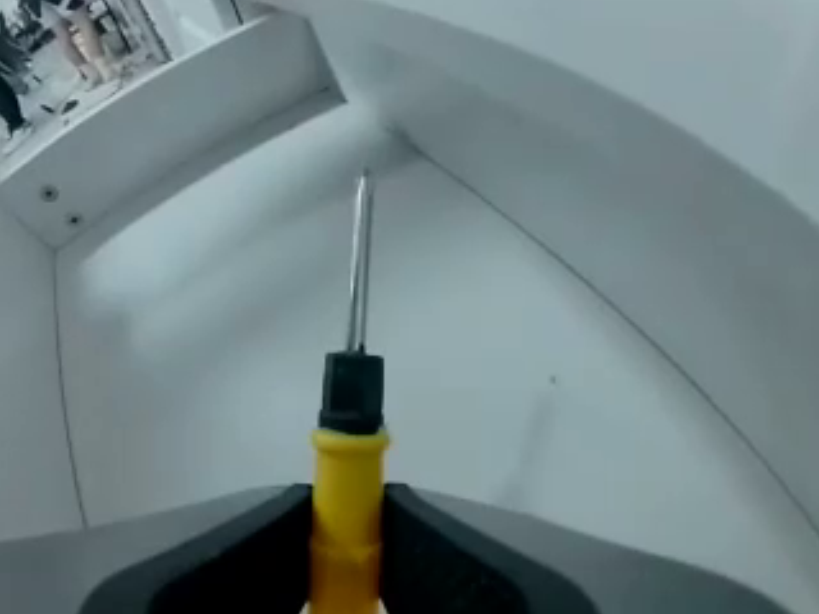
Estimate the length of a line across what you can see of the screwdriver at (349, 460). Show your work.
Real span ≈ 1.7 cm
Opposite edges: (315, 459), (381, 461)
Apparent span = √((381 − 315)² + (461 − 459)²) = 66 px
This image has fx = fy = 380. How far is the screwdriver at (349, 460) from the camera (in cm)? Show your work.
Depth = focal length × real span / apparent span = 380 × 1.7 / 66 = 9.8 cm
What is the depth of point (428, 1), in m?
0.093
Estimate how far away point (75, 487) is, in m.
0.176
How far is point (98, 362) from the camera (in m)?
0.221
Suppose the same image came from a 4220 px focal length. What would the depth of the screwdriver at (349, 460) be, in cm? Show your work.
Depth = focal length × real span / apparent span = 4220 × 1.7 / 66 = 108.7 cm
